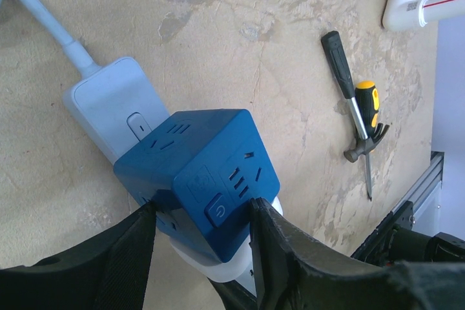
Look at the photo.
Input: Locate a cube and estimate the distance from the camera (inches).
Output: <201, 162>, 4.8 inches
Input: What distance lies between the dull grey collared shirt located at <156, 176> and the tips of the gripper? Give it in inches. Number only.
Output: Dull grey collared shirt not found
